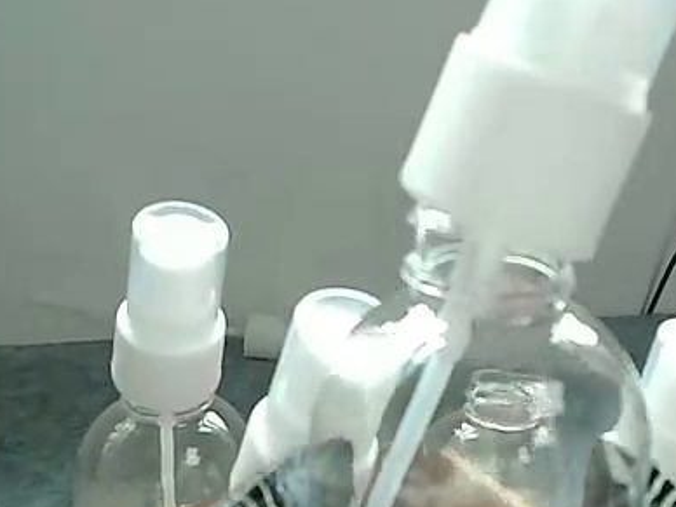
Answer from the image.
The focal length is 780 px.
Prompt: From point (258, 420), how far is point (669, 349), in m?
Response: ~0.072 metres

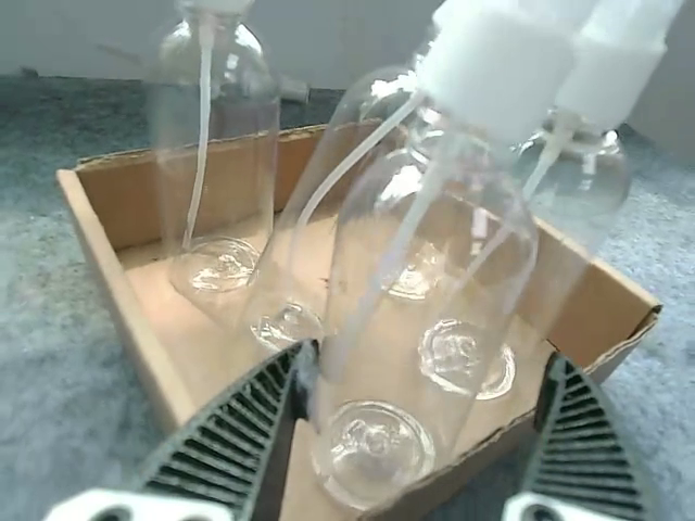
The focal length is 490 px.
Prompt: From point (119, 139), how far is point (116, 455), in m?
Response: ~0.197 metres

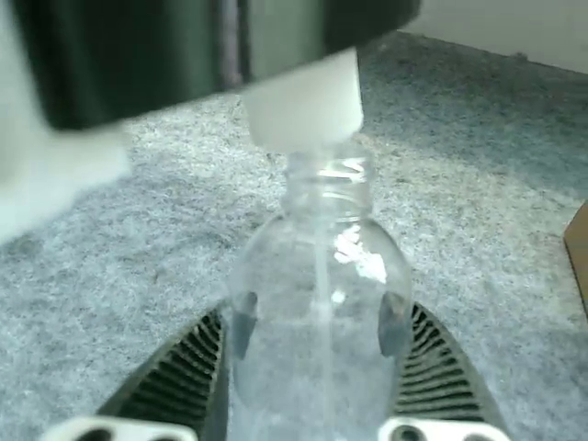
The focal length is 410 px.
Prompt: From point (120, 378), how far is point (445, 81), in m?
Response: ~0.324 metres

